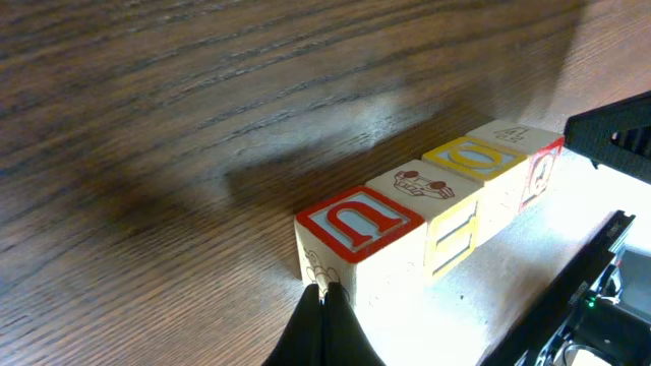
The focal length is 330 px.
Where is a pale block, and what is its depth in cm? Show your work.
Pixel: (439, 194)
Opposite edges: (409, 162), (467, 254)
Apparent size = √((467 − 409)² + (254 − 162)²) = 109 px
Physical size ≈ 4.0 cm
Depth = focal length × physical size / apparent size = 330 × 4.0 / 109 = 12.1 cm
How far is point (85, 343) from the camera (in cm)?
8.1
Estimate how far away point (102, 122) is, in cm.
6.7
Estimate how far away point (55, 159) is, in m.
0.064
